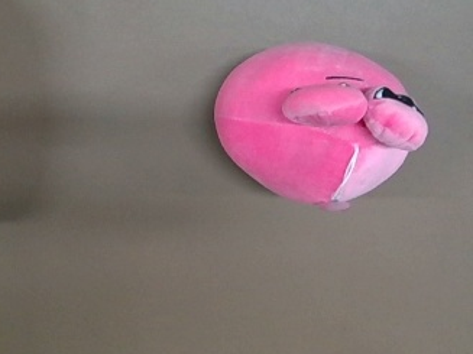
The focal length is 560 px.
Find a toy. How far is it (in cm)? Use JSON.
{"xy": [316, 122], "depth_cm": 42.6}
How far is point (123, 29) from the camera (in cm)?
58.0
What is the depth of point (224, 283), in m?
0.65
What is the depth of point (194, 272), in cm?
64.2
